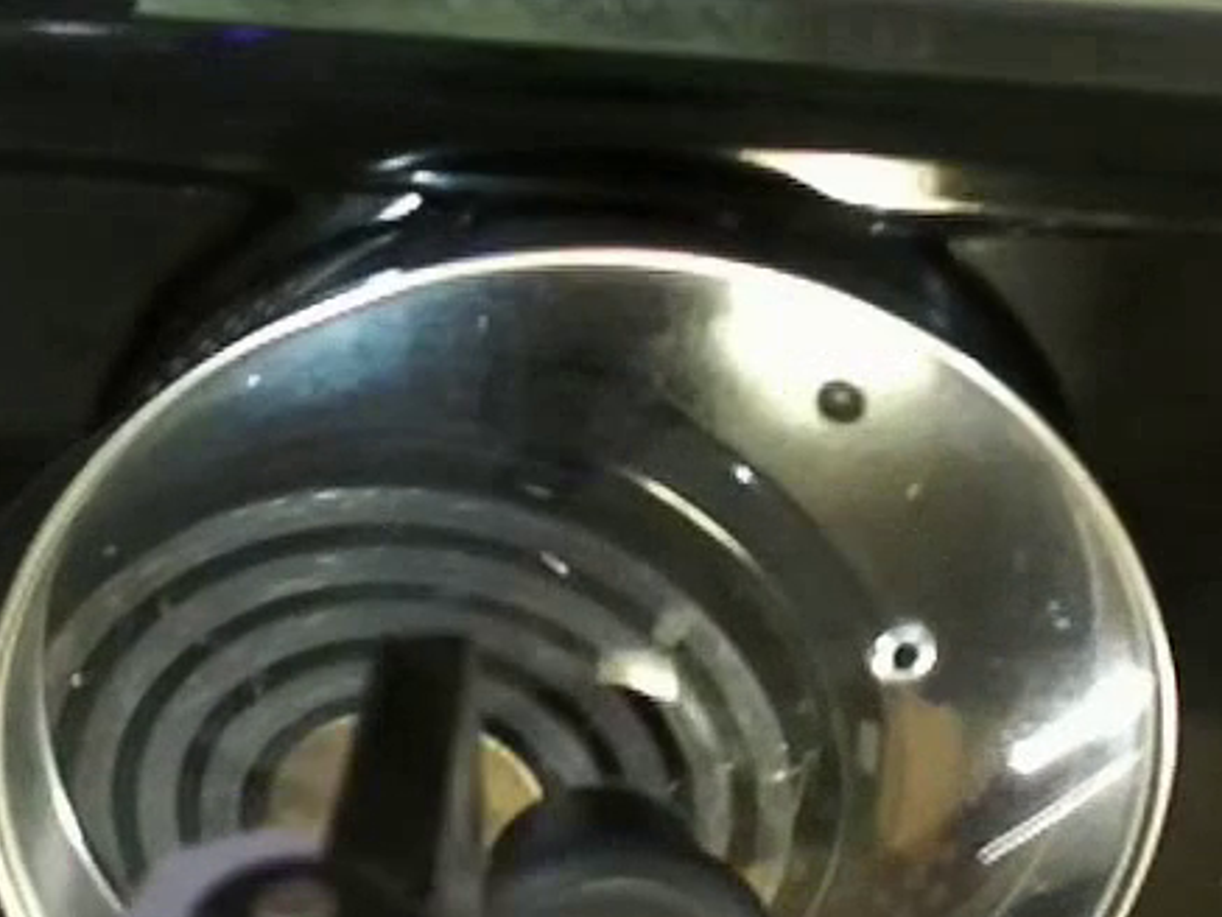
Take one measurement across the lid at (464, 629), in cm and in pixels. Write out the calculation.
Real size ≈ 19.9 cm
Edge pixels: (38, 538), (1167, 780)
Size in the image = sqrt((1167 - 38)^2 + (780 - 538)^2) = 1155 px
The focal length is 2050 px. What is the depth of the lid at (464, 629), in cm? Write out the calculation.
Depth = focal length * real size / size in the image = 2050 * 19.9 / 1155 = 35.3 cm
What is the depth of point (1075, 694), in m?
0.370
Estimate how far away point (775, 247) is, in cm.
32.2
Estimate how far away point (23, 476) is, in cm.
36.2
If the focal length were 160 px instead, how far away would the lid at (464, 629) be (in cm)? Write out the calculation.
Depth = focal length * real size / size in the image = 160 * 19.9 / 1155 = 2.8 cm
